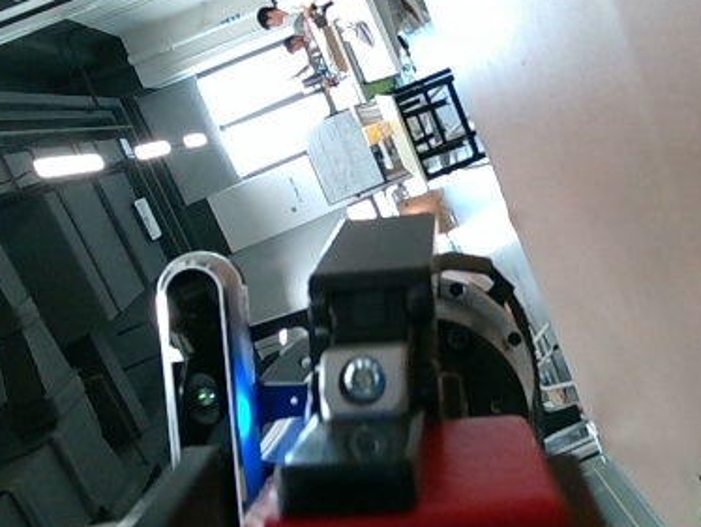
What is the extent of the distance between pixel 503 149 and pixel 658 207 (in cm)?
53.2

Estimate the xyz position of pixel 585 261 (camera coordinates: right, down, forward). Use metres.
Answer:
(0.306, -0.002, 0.918)

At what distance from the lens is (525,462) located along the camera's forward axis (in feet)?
0.424

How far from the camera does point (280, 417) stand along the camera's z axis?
222 mm

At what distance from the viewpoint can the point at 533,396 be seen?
0.250 m

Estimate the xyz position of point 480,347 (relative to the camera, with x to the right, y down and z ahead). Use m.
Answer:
(0.043, 0.028, 0.238)

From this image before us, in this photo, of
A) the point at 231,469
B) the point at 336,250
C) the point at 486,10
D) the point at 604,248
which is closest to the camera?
the point at 336,250

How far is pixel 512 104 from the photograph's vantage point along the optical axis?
936mm

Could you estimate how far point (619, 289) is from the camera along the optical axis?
32.33 inches

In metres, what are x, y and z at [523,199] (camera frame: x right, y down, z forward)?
(0.273, -0.100, 1.118)

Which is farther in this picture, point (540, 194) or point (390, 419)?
point (540, 194)

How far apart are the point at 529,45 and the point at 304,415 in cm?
64.8

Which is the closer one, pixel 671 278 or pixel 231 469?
pixel 231 469

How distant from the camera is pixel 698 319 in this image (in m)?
0.627

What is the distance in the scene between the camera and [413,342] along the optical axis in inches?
5.47

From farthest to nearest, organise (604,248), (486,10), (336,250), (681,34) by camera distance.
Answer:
(486,10), (604,248), (681,34), (336,250)

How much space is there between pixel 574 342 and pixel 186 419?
1.078 m

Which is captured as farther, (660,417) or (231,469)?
(660,417)

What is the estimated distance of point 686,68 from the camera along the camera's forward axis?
0.456m

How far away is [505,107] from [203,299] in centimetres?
84.3

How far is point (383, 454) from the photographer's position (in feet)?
0.393

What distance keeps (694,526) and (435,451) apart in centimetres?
97.2
